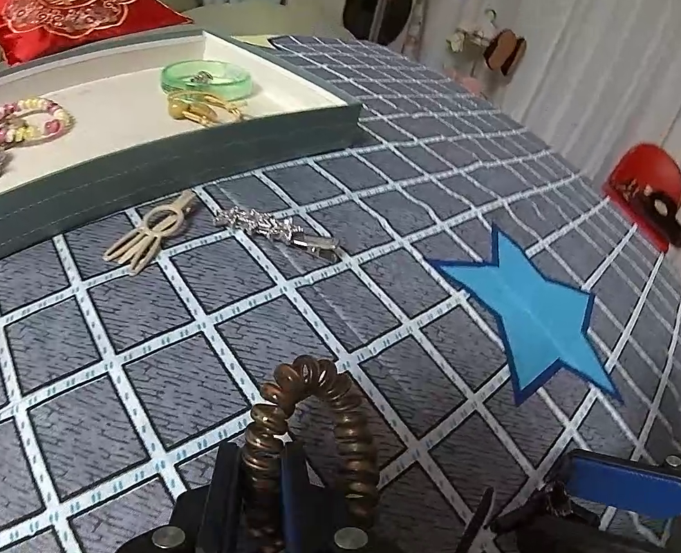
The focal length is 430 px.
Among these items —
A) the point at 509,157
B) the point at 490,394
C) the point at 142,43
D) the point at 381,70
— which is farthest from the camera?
the point at 381,70

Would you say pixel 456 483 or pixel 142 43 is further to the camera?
pixel 142 43

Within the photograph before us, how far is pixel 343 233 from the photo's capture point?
223 mm

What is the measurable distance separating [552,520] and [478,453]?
0.049m

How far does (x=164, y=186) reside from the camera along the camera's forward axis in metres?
0.205

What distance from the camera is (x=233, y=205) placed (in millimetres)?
217

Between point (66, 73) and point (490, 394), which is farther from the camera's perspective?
point (66, 73)

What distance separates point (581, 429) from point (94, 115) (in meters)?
0.357

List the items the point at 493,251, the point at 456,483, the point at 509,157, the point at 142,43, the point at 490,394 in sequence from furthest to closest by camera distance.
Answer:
the point at 509,157, the point at 142,43, the point at 493,251, the point at 490,394, the point at 456,483

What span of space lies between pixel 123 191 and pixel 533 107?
238.5cm

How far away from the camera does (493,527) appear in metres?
0.116

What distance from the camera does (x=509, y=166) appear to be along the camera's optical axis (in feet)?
1.217

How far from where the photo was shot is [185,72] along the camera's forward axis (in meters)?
0.328

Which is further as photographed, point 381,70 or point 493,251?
point 381,70

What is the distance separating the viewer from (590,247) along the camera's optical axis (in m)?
0.314

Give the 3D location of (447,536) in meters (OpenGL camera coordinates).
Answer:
(0.041, -0.087, -0.125)

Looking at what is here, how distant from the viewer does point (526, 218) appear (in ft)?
0.996

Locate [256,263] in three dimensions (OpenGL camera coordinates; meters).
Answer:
(-0.037, 0.006, -0.190)

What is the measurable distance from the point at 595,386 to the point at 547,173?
0.864 feet

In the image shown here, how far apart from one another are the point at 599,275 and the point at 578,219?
7.8cm

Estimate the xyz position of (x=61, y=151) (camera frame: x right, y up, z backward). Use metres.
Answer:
(-0.166, 0.086, -0.217)

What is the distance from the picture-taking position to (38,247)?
0.539 feet

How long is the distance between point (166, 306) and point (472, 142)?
0.329 meters
